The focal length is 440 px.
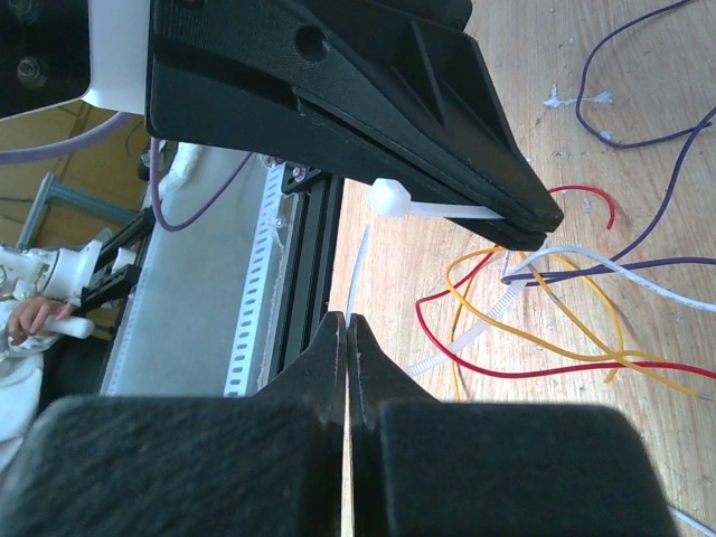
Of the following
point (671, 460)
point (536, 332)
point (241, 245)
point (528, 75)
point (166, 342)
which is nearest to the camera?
point (671, 460)

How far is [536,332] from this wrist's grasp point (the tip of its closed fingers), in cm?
11.5

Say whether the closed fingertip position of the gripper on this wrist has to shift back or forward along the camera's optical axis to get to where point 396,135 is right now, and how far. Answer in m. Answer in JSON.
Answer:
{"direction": "back", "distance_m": 0.036}

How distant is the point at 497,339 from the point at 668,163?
4.47 inches

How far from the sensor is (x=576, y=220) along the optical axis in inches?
8.68

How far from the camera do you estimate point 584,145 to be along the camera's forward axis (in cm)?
23.1

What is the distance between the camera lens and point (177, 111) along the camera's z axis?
4.66 inches

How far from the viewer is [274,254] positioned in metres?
0.423

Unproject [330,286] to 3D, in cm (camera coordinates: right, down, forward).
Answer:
(-2.4, 1.3, 35.2)

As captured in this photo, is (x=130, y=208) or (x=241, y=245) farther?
(x=130, y=208)

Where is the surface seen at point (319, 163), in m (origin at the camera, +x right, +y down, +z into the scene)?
(-0.012, -0.030, 0.124)

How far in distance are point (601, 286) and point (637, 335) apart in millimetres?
27

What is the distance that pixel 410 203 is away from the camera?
11.3cm

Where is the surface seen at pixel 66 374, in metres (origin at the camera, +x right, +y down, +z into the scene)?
(-0.575, 0.202, 0.850)

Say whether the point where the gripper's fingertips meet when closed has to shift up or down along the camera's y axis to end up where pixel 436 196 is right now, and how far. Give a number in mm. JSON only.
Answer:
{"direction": "up", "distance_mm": 38}

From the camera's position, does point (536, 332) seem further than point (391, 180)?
Yes

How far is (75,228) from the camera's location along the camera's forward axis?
2.909m

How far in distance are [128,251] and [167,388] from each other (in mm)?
429

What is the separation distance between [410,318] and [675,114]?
0.567 ft

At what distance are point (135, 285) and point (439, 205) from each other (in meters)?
0.744

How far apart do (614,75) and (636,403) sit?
0.555 feet

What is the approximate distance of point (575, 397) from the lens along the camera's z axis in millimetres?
193

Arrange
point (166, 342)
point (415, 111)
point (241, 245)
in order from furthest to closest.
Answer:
point (166, 342), point (241, 245), point (415, 111)

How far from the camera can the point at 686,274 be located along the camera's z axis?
0.585 feet

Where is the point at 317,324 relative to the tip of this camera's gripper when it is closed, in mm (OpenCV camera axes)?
(-28, 24, 195)

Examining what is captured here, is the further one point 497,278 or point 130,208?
point 130,208

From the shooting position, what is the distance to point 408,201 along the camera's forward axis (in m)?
0.113
